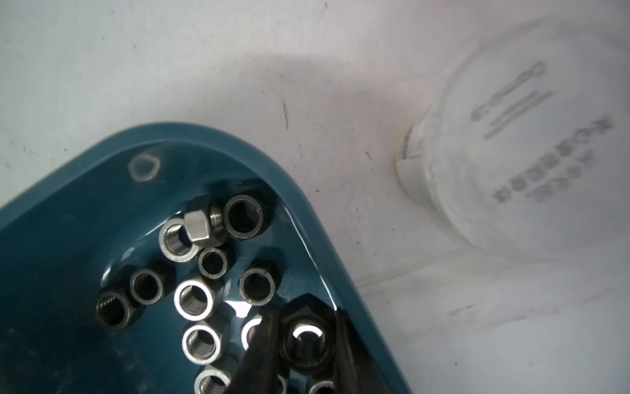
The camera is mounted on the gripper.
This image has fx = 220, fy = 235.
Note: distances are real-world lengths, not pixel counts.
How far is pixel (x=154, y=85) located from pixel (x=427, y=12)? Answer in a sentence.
Pixel (x=427, y=12) lies at a distance from pixel (x=154, y=85) of about 0.153 m.
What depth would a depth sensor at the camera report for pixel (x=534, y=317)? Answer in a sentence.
Pixel (x=534, y=317) sits 0.128 m from the camera.
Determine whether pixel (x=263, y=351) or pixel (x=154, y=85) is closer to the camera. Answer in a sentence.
Of pixel (x=263, y=351) and pixel (x=154, y=85), the one in front from the camera's view is pixel (x=263, y=351).
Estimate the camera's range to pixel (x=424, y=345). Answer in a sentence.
From where the picture was taken, pixel (x=424, y=345) is about 0.132 m away.
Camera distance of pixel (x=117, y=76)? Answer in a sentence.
Seen from the camera, pixel (x=117, y=76) lies at a depth of 0.124 m.
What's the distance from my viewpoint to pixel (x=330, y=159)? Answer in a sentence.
Pixel (x=330, y=159) sits 0.124 m from the camera.
